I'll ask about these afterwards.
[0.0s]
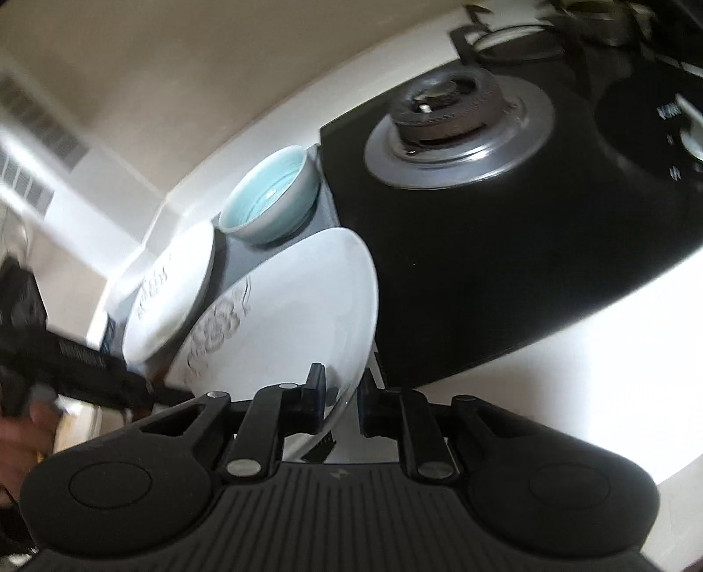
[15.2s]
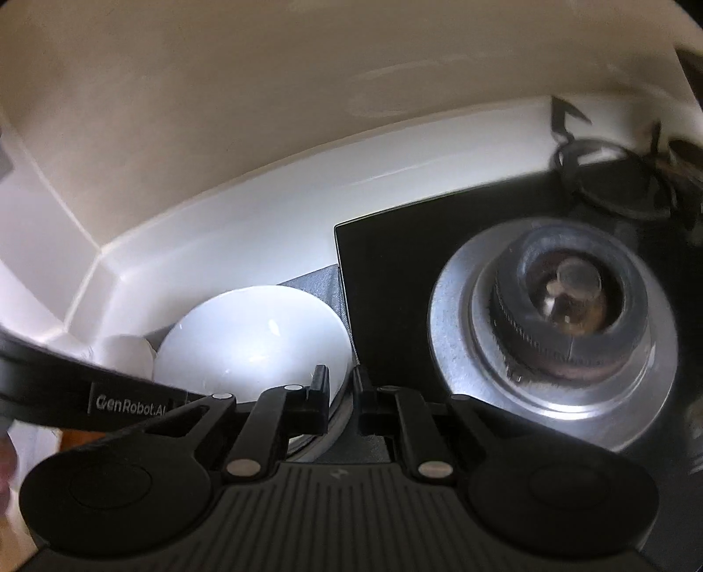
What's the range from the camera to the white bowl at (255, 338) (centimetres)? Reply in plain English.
From the lens, the white bowl at (255, 338) is about 18.8cm away.
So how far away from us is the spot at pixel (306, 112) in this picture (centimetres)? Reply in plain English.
The distance between the camera and the spot at pixel (306, 112) comes out to 31.5cm.
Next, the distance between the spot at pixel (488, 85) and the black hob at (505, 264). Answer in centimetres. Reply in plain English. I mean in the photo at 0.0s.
The Euclidean distance from the spot at pixel (488, 85) to the black hob at (505, 264) measures 18.4cm.
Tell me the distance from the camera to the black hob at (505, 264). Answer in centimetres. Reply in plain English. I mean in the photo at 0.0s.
The black hob at (505, 264) is at a depth of 18.2cm.
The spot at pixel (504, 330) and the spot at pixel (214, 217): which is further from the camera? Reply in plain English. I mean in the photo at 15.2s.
Checking the spot at pixel (504, 330) against the spot at pixel (214, 217), the farther from the camera turns out to be the spot at pixel (214, 217).
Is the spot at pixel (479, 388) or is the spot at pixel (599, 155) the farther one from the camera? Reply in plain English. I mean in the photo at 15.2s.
From the camera's viewpoint, the farther of the spot at pixel (479, 388) and the spot at pixel (599, 155) is the spot at pixel (599, 155).
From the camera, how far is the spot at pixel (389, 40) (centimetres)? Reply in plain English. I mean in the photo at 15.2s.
The depth of the spot at pixel (389, 40) is 26.0cm.
